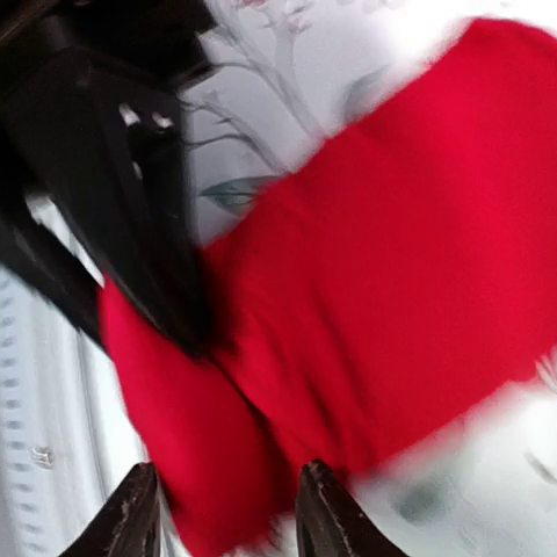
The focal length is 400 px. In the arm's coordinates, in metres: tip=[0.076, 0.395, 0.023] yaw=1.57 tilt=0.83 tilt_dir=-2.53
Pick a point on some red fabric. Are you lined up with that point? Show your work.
Red fabric: pixel (398, 281)
Going straight down, the gripper lands at: (228, 478)
Gap right in the image ~ 0.043 m
Gap up in the image ~ 0.048 m
Image right, in the arm's axes = (cos(yaw), sin(yaw)) = (cos(1.57), sin(1.57)) = (0.001, 1.000)
Image up, in the arm's axes = (-sin(yaw), cos(yaw)) = (-1.000, 0.001)
Move = gap right * image right + gap up * image up = 0.043 * (0.001, 1.000) + 0.048 * (-1.000, 0.001) = (-0.048, 0.043) m
New position = tip + move = (0.076, 0.395) + (-0.048, 0.043) = (0.028, 0.438) m
Distance to move = sqrt((-0.048)**2 + 0.043**2) = 0.064 m
Lined up (within 0.02 m)? 0.064 >= 0.02, so no
